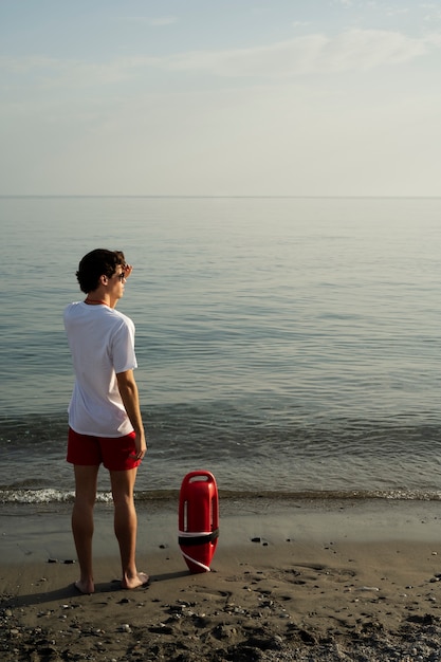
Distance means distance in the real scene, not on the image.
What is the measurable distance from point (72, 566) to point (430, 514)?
2.99 metres

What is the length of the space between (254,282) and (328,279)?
3.22 metres

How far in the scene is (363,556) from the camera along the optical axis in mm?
5742

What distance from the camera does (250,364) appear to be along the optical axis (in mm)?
14102

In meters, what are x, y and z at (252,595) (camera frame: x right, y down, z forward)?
(0.19, 1.55, 4.87)

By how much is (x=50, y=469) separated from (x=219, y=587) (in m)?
3.68

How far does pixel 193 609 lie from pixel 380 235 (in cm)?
5201

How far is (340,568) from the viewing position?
545 centimetres

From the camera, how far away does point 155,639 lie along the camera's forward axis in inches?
166

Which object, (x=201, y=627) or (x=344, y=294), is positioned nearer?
(x=201, y=627)

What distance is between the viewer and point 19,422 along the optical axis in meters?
10.1

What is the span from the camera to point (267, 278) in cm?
2792

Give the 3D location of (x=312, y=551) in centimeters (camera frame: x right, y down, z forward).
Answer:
(64, 154, 582)

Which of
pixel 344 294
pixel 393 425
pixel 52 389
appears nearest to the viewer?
pixel 393 425

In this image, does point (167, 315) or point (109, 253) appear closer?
point (109, 253)

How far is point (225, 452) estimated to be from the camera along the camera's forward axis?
8930 mm

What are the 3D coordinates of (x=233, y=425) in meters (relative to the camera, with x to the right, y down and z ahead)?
(0.15, 1.13, 9.96)

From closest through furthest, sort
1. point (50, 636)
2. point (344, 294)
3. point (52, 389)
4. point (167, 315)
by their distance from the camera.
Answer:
point (50, 636), point (52, 389), point (167, 315), point (344, 294)

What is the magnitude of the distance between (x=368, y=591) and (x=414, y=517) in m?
1.82

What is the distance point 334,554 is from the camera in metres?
5.75

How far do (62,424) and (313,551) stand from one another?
16.2 ft

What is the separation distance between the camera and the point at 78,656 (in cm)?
403

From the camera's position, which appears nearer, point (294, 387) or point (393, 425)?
point (393, 425)
